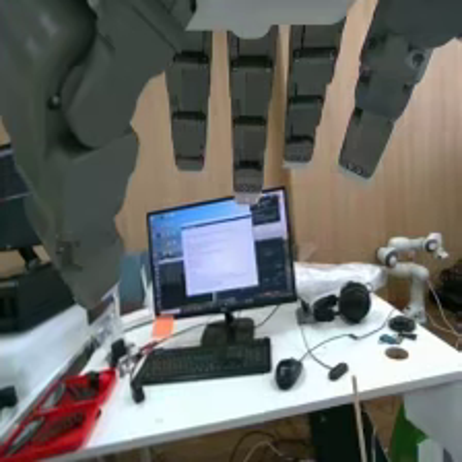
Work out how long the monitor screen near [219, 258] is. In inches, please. About 20.7 inches.
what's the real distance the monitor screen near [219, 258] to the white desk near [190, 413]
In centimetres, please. ~43.9 centimetres
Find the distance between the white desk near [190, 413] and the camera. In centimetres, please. The white desk near [190, 413] sits about 73.8 centimetres away.
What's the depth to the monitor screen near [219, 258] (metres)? Roughly 1.070 metres from the viewpoint.
